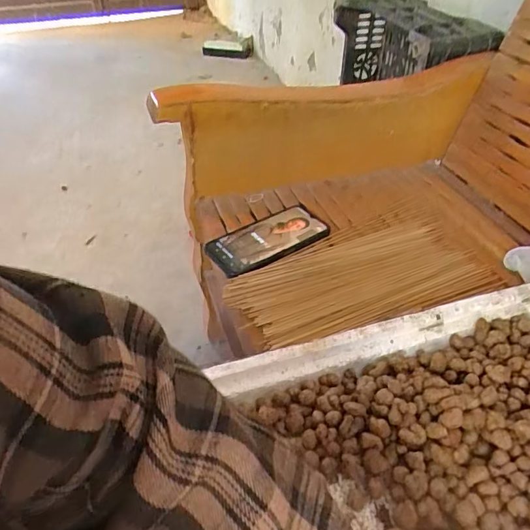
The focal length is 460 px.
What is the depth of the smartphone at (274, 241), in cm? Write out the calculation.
Edge pixels: (214, 263), (320, 220)
Physical span parallel to the image plane ~ 15.4 cm
Span in the image = sqrt((320 - 214)**2 + (263 - 220)**2) = 114 px
Depth = focal length * physical span / span in the image = 460 * 15.4 / 114 = 62.1 cm
